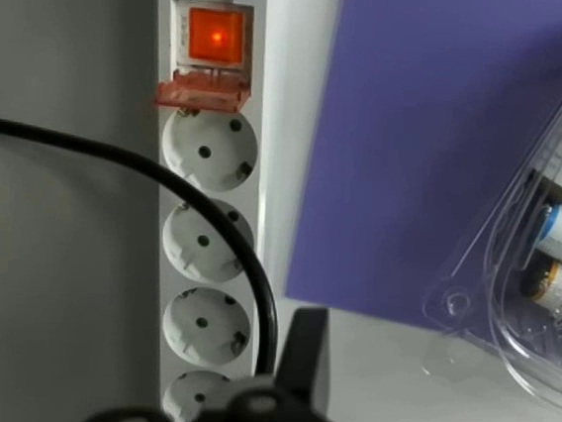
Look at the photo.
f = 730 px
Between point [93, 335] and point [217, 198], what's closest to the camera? point [217, 198]
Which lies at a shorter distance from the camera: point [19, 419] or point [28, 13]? point [28, 13]
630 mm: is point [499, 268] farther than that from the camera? no
